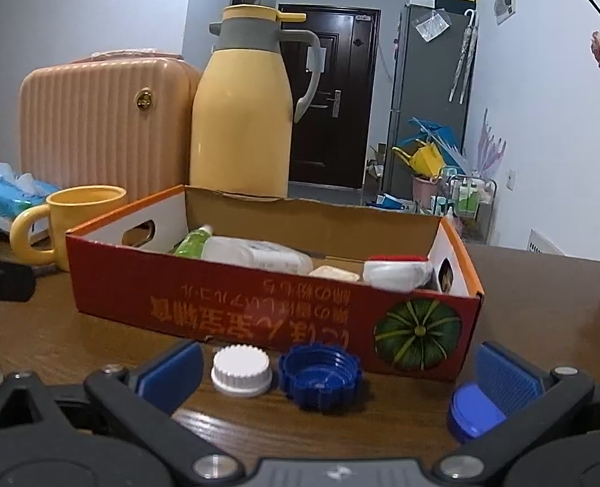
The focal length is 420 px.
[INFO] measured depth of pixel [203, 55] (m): 2.91
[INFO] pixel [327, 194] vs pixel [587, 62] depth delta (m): 3.39
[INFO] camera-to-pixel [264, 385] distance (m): 0.26
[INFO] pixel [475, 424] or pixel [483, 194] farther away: pixel [483, 194]
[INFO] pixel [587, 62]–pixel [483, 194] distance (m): 0.96
